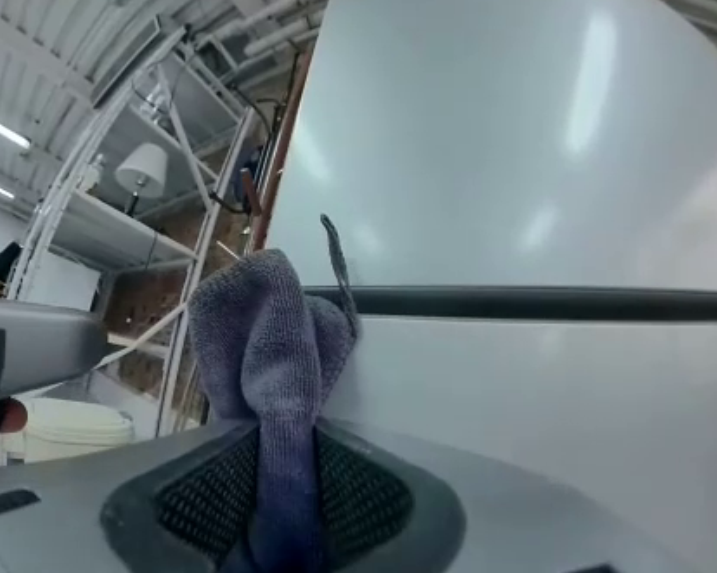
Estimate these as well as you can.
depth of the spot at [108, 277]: 1270mm
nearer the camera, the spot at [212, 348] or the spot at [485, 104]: the spot at [212, 348]
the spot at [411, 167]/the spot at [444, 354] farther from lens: the spot at [411, 167]
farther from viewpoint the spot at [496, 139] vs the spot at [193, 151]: the spot at [193, 151]
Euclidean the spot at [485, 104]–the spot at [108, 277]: 2088mm
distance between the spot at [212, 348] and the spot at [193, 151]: 1839mm
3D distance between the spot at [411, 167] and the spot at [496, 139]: 51mm
